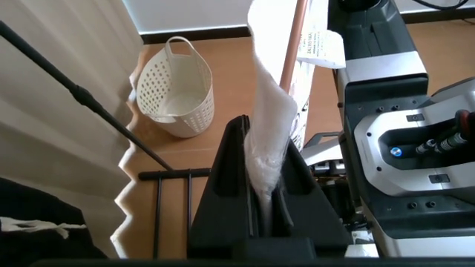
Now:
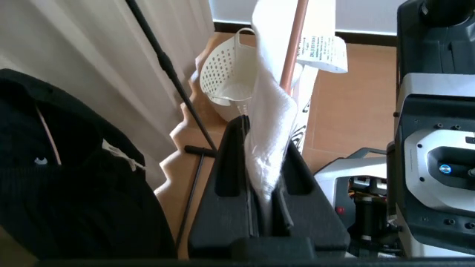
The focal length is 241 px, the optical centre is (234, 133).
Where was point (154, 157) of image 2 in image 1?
[106, 197]
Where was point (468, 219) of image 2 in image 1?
[428, 198]
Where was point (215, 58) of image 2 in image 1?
[150, 74]
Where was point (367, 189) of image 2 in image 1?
[328, 172]
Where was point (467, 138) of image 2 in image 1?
[407, 117]
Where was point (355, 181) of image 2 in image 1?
[315, 167]
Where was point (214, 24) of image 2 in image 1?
[142, 37]
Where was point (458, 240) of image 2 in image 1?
[423, 223]
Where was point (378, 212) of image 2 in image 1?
[342, 194]
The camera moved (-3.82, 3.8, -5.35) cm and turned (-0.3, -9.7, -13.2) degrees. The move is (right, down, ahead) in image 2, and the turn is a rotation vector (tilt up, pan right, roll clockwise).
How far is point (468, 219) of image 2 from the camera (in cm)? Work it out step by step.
Same point in image 1: (428, 198)
Lens distortion: small
Without the rotation = (428, 198) rotated by (0.3, 9.7, 13.2) degrees = (481, 262)
Disparity in y = 262 − 219 = 43 px
Pixels from centre = 262 − 133 = 129 px
Depth = (focal length × move down − pixels from centre × move ahead) ÷ disparity = (241 × 3.8 − 129 × (-5.35)) ÷ 43 = (915.8 − (-690.15)) ÷ 43 = 1605.95 ÷ 43 = 37.3 cm
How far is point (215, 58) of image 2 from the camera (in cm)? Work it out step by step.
Same point in image 1: (150, 74)
Lens distortion: small
Without the rotation = (150, 74) rotated by (0.3, 9.7, 13.2) degrees = (208, 63)
Disparity in x = 208 − 215 = -7 px, too small to triangulate
Depth by eye ≈ 134.0 cm
